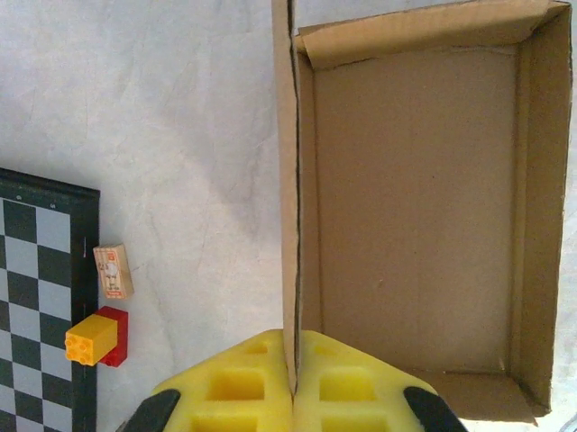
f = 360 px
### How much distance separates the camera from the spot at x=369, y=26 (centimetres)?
about 23.9 centimetres

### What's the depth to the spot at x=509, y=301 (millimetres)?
about 292 millimetres

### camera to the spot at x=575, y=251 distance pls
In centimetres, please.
about 29.0 centimetres

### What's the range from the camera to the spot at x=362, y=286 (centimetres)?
about 31.6 centimetres

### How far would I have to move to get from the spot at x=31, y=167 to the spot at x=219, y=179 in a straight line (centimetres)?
about 22.2 centimetres

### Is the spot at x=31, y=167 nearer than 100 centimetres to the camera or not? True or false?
true

